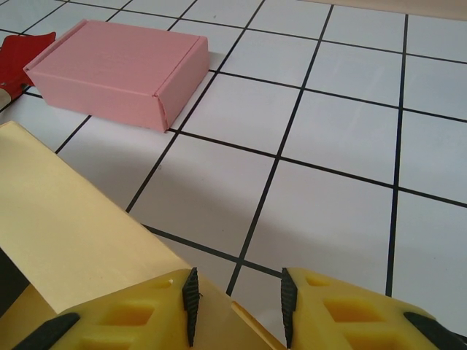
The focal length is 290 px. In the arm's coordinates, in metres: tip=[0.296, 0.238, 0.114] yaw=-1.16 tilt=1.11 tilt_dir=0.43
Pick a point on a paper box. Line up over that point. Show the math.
Paper box: pixel (66, 233)
Spot straight below the gripper: (247, 337)
Gap right in the picture: about -0.064 m
Gap up in the picture: about 0.020 m
Picture right, in the arm's axes = (cos(yaw), sin(yaw)) = (cos(-1.16), sin(-1.16)) = (0.399, -0.917)
Picture up, in the arm's axes = (-sin(yaw), cos(yaw)) = (0.917, 0.399)
Move = gap right * picture right + gap up * picture up = -0.064 * (0.399, -0.917) + 0.020 * (0.917, 0.399) = (-0.007, 0.067) m
Target = tip + move = (0.296, 0.238) + (-0.007, 0.067) = (0.289, 0.305) m
Distance to move = sqrt((-0.007)^2 + 0.067^2) = 0.067 m
Lined up before the move (within 0.02 m)? 0.067 >= 0.02, so no
